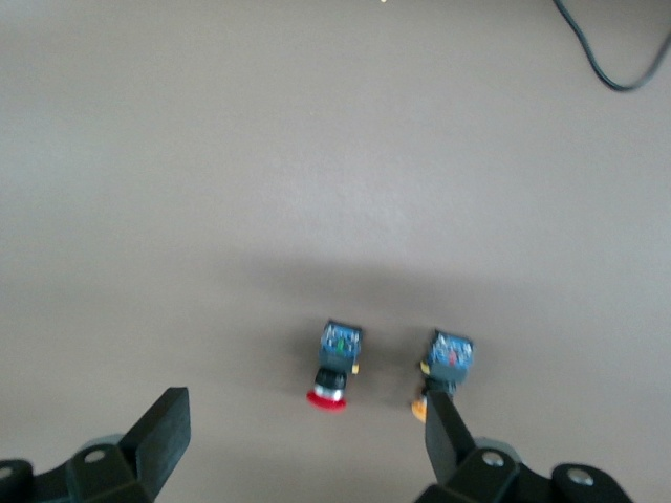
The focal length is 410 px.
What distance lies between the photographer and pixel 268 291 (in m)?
0.40

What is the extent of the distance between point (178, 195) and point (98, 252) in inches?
4.03

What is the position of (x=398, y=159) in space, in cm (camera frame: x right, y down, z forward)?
(5.7, -8.7, 37.9)

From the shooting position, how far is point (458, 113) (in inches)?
14.66

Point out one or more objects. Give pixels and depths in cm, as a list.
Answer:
- red button (333, 367): 36.9 cm

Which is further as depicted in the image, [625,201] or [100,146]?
[100,146]

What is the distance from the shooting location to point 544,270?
1.230ft

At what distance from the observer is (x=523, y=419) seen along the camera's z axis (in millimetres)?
384

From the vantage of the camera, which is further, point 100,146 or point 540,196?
point 100,146

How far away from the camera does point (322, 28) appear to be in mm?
377

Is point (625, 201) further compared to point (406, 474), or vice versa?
point (406, 474)

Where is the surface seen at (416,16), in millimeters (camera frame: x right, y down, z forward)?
(72, -218, 370)

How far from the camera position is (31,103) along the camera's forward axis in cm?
40.1

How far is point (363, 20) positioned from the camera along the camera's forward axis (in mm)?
374

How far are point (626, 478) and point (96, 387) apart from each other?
0.53m

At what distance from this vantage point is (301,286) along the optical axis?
1.287 feet

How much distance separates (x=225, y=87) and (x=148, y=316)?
23.8 cm

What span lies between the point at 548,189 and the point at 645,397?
215mm
